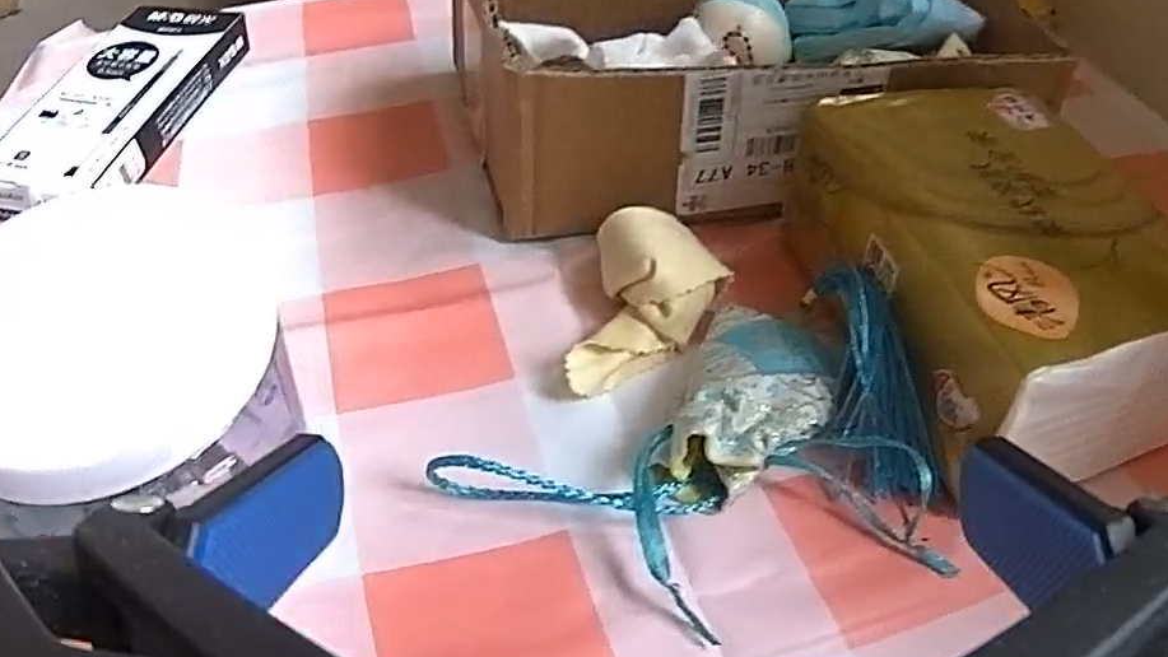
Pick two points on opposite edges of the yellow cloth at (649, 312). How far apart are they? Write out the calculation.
Actual size: about 5.4 cm
Edges: (634, 376), (673, 216)
Size in the image = sqrt((673 - 634)^2 + (376 - 216)^2) = 165 px
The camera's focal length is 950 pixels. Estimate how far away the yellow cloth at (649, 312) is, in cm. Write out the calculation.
Depth = focal length * actual size / size in the image = 950 * 5.4 / 165 = 31.1 cm
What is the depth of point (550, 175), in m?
0.31
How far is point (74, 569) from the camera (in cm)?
7.9
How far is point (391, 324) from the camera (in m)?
0.30
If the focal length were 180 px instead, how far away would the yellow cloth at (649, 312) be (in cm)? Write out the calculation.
Depth = focal length * actual size / size in the image = 180 * 5.4 / 165 = 5.9 cm
